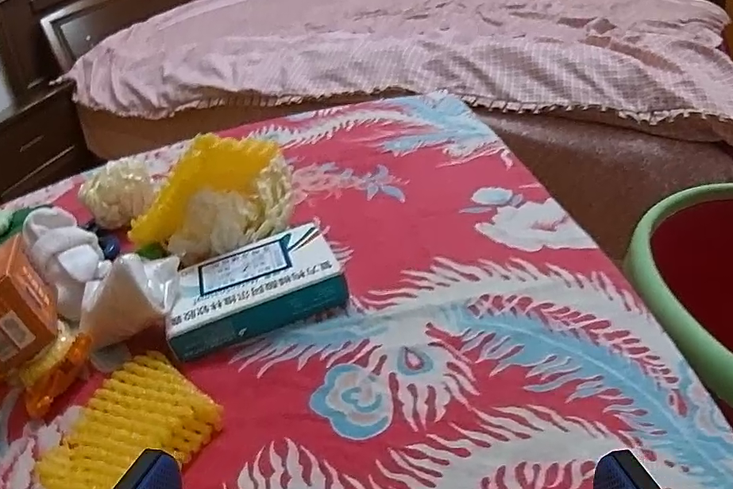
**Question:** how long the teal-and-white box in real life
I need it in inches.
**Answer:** My estimate is 3.5 in.

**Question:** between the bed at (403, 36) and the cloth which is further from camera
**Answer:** The bed, I'd say.

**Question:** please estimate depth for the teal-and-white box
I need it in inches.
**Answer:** Somewhere near 8.7 in.

